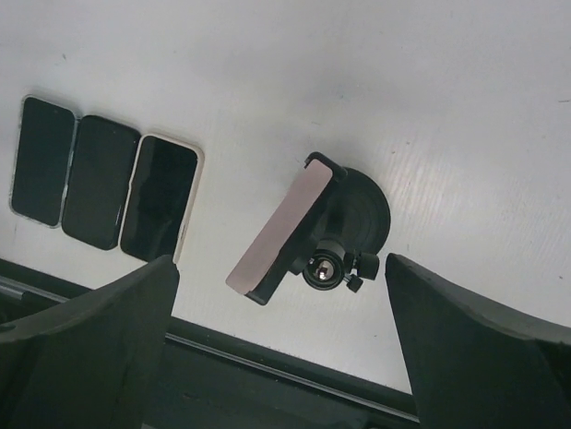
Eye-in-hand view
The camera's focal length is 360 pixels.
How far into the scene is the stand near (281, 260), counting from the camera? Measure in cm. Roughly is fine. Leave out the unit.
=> 18
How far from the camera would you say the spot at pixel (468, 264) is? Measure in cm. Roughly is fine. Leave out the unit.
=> 38
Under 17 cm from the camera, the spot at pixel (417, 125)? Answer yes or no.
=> No
